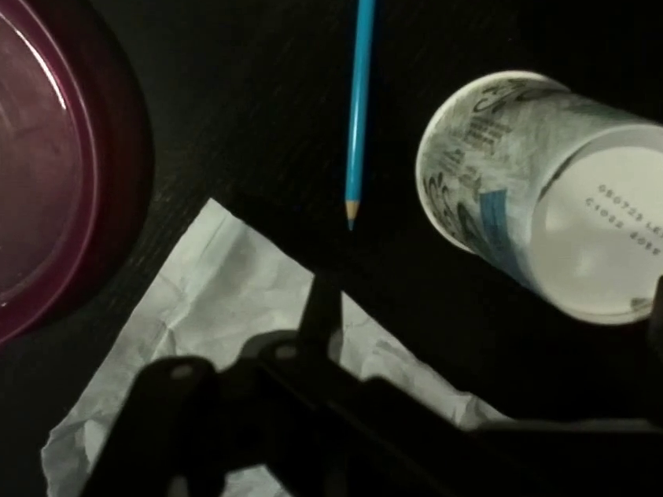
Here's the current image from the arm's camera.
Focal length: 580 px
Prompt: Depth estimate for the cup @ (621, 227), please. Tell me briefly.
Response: The depth is 16.0 centimeters.

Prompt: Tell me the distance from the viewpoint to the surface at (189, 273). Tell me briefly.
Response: 26.3 centimeters.

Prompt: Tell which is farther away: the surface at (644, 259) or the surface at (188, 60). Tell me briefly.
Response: Probably the surface at (188, 60).

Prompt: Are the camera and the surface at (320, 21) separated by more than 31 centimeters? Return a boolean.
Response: False

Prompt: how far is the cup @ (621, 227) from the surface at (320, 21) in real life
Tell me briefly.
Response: The distance is about 15.4 centimeters.

